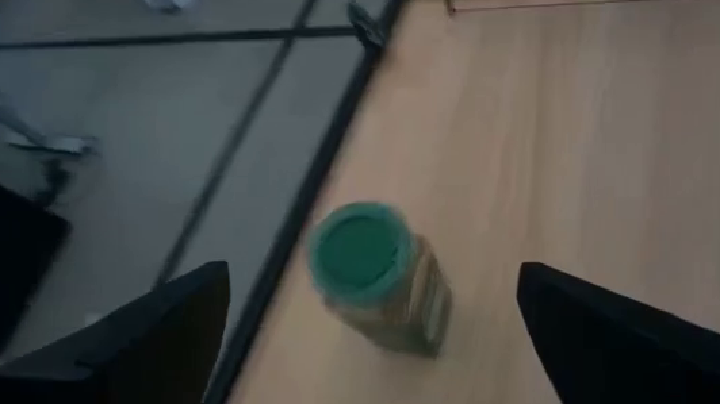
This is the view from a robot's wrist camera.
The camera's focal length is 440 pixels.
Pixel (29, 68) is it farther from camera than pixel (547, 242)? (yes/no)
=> yes
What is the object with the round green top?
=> A jar with a lid
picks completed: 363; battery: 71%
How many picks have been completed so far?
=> 363 picks have been completed.
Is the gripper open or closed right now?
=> The gripper is open.
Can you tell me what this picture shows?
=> A blurry view looks down at a green-lidded jar on a light wooden table, with two dark gripper fingers at the bottom and a grey tiled floor to the left.
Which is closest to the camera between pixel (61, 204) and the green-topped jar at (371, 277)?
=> the green-topped jar at (371, 277)
